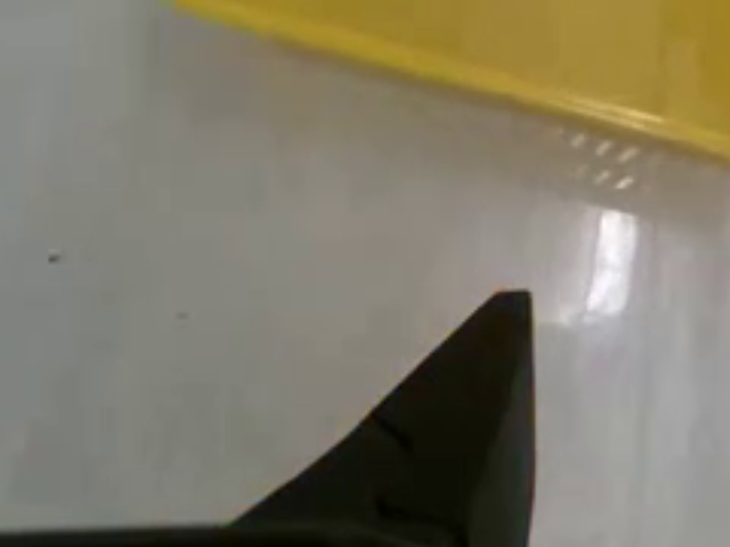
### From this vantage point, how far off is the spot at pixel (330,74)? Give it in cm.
approx. 24.3 cm

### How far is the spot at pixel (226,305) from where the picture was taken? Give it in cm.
approx. 24.0 cm

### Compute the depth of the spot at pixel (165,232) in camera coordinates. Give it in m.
approx. 0.240 m

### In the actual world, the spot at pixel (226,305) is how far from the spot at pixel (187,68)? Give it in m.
approx. 0.056 m

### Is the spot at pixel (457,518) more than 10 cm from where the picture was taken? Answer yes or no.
no

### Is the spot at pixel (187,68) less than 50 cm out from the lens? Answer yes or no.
yes

